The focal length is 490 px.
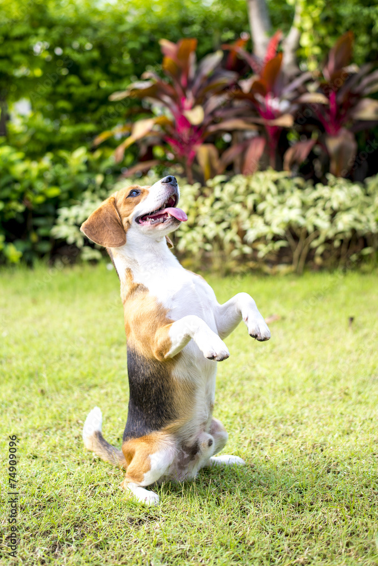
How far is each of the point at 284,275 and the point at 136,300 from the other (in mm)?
4095

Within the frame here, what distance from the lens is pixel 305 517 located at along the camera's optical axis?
7.09ft

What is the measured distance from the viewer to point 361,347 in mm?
4078

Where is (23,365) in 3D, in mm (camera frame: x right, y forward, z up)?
(-1340, 3973, -666)

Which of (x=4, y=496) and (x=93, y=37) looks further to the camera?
(x=93, y=37)

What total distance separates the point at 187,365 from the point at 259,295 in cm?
320

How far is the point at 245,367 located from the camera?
391 centimetres

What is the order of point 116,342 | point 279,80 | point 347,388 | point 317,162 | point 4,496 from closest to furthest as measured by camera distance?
point 4,496 → point 347,388 → point 116,342 → point 279,80 → point 317,162

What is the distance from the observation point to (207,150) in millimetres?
6188

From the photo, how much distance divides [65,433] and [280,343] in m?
2.06

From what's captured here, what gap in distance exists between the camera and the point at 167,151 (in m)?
6.73

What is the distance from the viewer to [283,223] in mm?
5754

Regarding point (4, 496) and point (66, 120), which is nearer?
point (4, 496)

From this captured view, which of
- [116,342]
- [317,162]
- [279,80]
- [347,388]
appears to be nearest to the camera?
[347,388]

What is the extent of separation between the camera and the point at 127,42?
25.8ft

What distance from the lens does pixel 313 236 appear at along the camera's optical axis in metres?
6.21

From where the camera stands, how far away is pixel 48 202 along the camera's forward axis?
7320 mm

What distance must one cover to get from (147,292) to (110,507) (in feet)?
3.31

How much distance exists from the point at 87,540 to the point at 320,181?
610 centimetres

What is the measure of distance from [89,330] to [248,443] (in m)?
2.33

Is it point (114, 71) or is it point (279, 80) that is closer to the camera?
point (279, 80)

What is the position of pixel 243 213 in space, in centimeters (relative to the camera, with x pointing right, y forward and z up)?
(66, 597, 85)

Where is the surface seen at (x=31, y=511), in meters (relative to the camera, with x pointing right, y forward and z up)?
(-0.73, 2.27, -1.06)
